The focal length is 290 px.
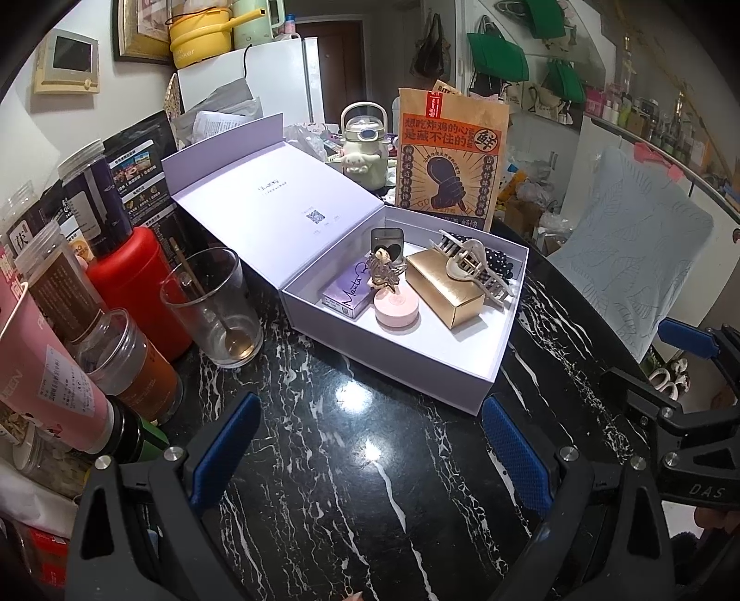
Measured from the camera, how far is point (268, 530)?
17.3 centimetres

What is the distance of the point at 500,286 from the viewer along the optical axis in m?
0.317

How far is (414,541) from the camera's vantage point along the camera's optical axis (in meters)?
0.168

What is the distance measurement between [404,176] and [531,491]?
0.395 metres

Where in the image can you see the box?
(481, 374)

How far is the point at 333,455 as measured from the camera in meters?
0.224

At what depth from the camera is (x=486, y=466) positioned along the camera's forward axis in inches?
8.12

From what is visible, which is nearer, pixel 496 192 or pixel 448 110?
pixel 448 110

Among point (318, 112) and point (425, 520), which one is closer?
point (425, 520)

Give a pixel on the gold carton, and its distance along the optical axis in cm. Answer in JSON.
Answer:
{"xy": [446, 288], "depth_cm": 29.9}

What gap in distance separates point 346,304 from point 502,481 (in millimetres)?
245

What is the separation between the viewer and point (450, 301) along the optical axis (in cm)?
28.8

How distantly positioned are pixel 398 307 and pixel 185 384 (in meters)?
0.262

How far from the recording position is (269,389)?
0.270m

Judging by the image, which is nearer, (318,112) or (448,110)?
(448,110)

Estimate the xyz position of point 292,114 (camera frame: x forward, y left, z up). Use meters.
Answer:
(0.818, 0.276, 0.719)

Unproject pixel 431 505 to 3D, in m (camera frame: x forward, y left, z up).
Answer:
(0.188, -0.050, -0.156)

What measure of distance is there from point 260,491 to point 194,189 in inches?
14.45

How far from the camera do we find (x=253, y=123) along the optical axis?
33.7cm
